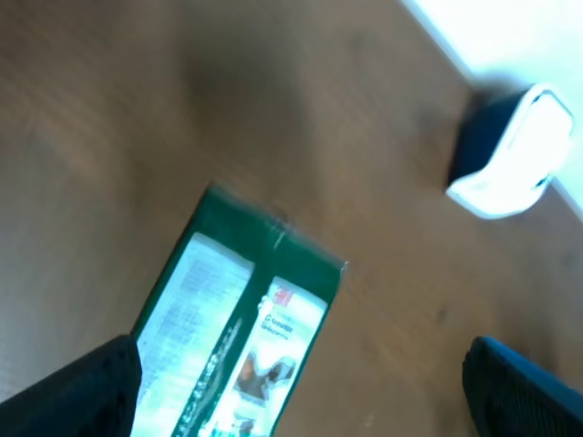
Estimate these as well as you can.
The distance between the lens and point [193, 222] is 0.288 metres.
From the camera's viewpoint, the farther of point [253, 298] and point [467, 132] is point [467, 132].
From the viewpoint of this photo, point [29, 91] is 0.247 metres away.
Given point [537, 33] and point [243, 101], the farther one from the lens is point [537, 33].
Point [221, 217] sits 0.298 metres from the camera.
